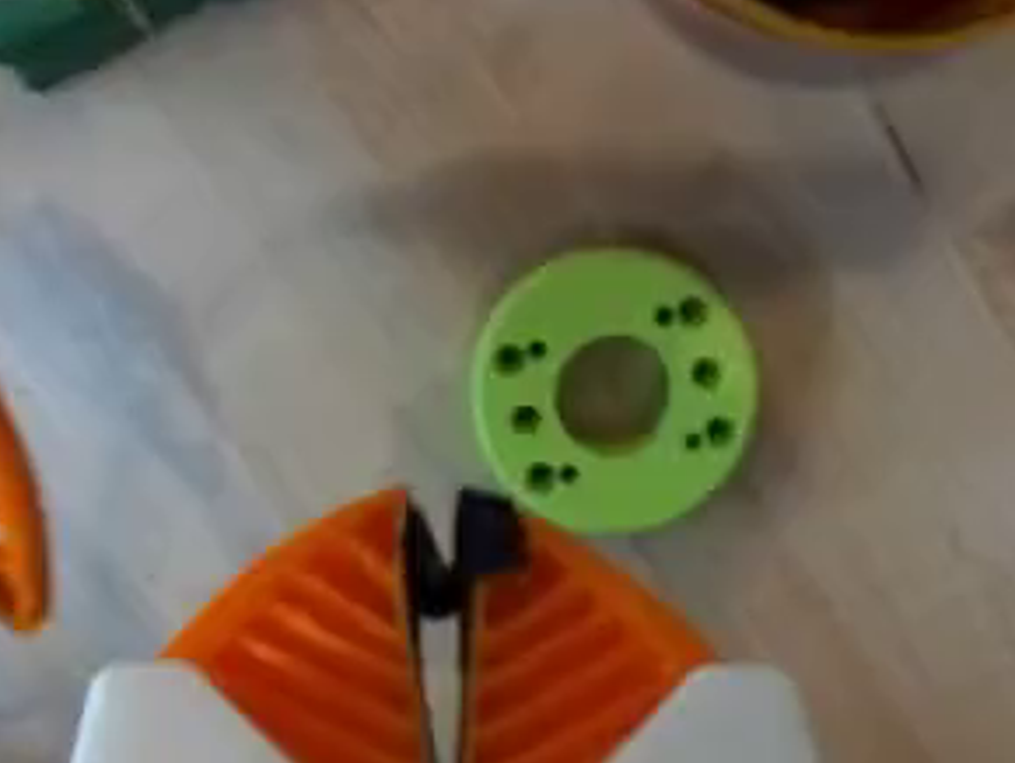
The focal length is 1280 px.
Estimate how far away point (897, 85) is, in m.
0.40
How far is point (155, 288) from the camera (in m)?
0.41
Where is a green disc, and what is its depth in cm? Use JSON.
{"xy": [610, 302], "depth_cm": 39.5}
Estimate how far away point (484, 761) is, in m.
0.15
